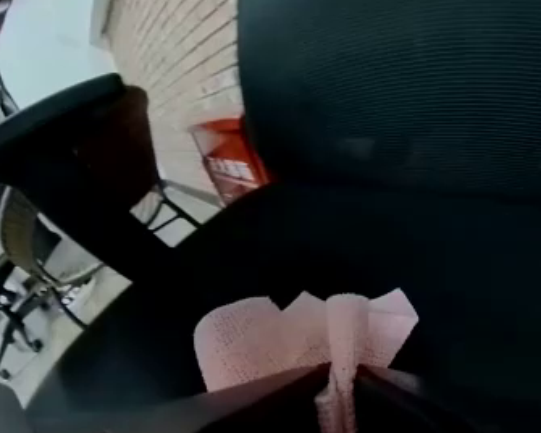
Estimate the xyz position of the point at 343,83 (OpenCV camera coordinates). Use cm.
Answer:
(6.5, -13.2, 21.8)

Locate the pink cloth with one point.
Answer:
(344, 341)

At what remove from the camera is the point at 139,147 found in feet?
2.148

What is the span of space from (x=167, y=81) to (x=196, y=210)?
811mm

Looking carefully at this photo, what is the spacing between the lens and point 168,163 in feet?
6.793

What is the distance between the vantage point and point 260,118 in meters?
0.296

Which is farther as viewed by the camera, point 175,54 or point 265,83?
point 175,54

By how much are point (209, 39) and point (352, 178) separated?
822 millimetres

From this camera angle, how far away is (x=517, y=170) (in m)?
0.148

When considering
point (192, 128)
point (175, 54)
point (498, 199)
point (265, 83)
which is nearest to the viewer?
point (498, 199)

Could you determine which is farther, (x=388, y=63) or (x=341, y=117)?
(x=341, y=117)

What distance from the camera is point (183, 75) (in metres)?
1.058

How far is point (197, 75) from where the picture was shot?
950 millimetres

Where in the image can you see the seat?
(532,298)

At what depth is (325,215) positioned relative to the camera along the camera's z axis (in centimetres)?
25.2

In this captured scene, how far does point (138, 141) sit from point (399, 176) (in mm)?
663

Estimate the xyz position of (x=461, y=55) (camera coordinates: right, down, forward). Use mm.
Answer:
(146, -140, 143)

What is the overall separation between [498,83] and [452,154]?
78 millimetres

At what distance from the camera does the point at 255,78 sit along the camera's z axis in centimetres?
26.7
